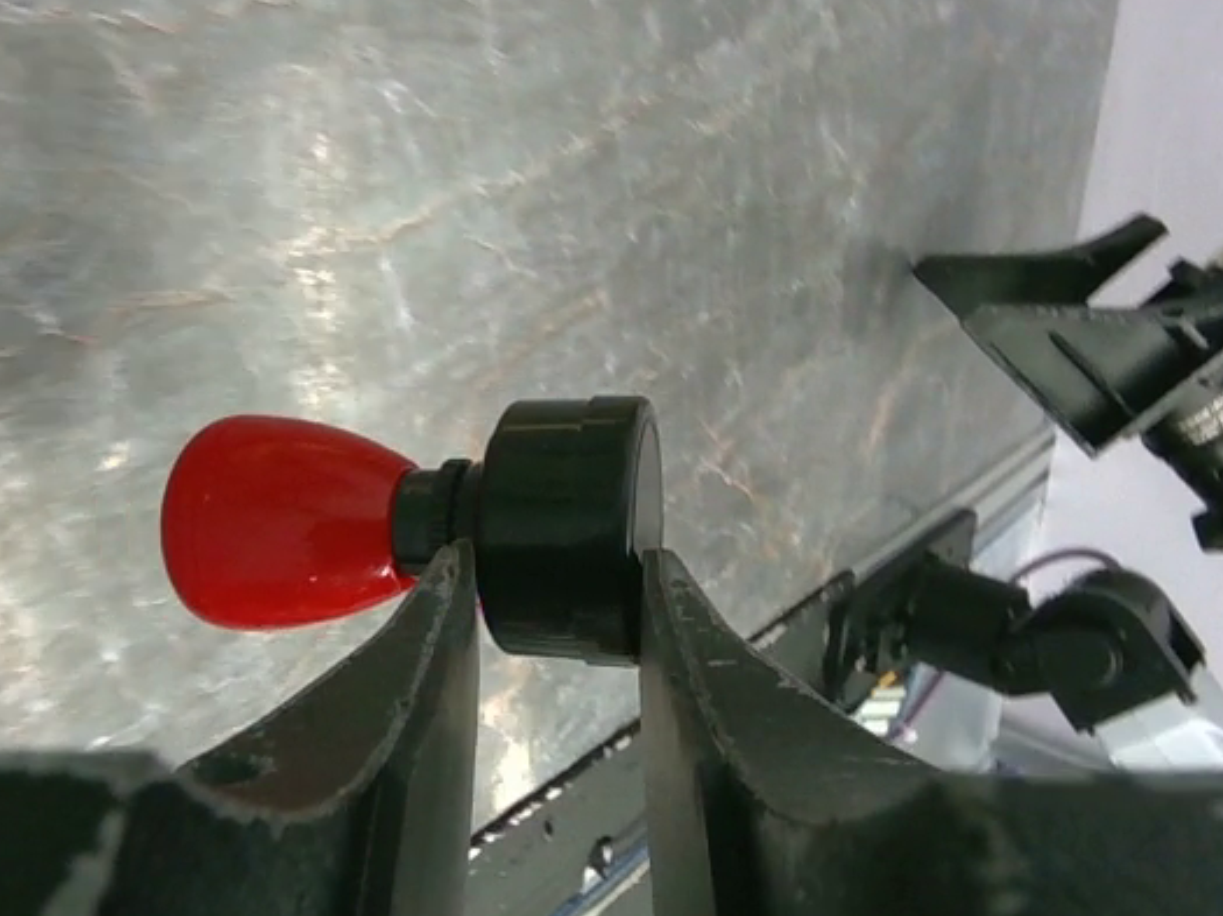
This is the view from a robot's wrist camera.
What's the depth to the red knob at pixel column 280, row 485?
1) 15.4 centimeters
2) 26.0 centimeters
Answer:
1) 15.4 centimeters
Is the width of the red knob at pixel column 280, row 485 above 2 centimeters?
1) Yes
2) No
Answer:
1) Yes
